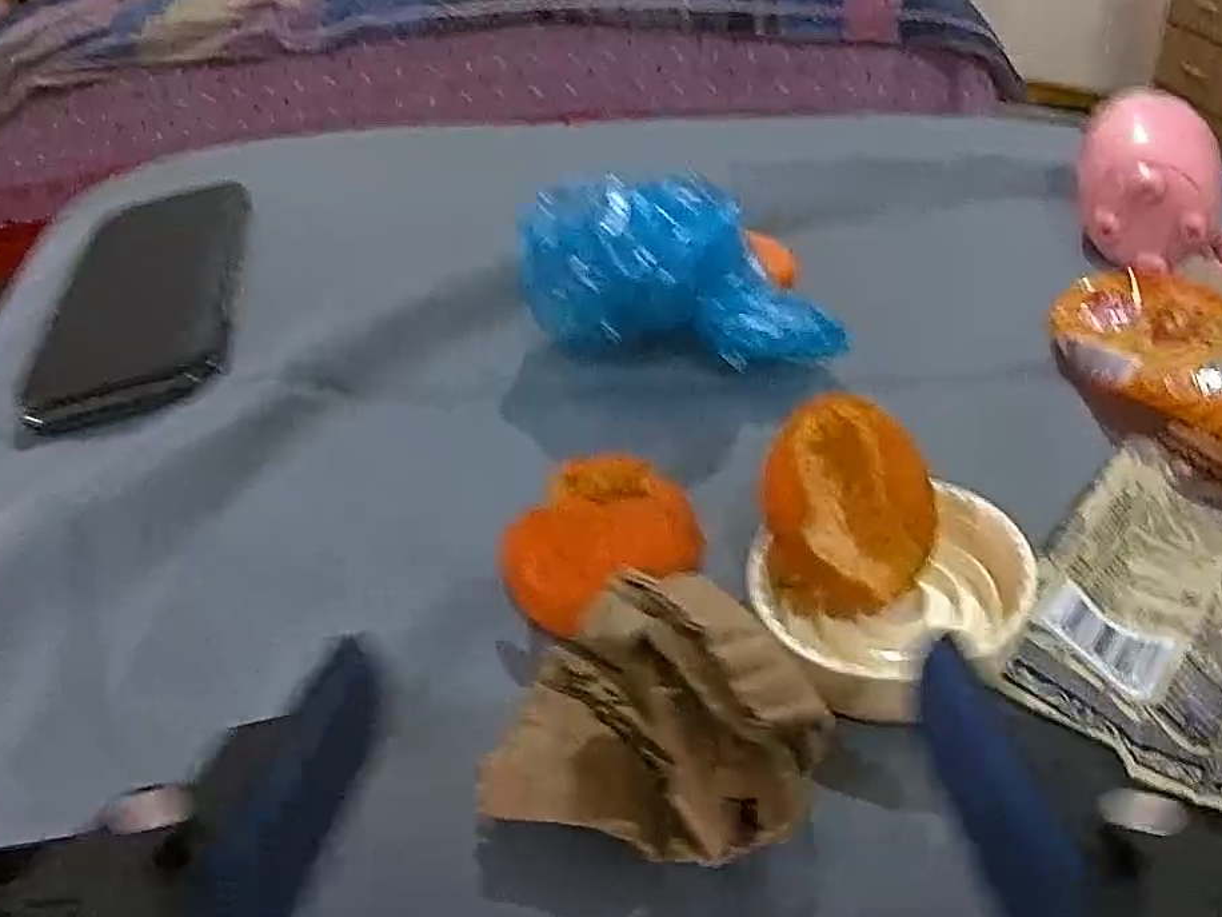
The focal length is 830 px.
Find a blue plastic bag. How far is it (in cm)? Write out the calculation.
Position in the image: (617, 267)
Endpoints: (684, 176), (684, 334)
Size in the image = 334 − 176 = 158 px
Real size ≈ 4.7 cm
Depth = focal length × real size ÷ size in the image = 830 × 4.7 ÷ 158 = 24.7 cm
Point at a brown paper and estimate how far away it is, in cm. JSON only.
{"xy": [669, 730], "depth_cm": 13.1}
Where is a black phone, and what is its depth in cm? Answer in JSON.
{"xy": [143, 321], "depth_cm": 25.5}
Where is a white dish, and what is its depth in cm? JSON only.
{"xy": [973, 593], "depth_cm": 16.5}
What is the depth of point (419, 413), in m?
0.235
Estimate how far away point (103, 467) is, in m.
0.206
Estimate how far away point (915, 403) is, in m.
0.242
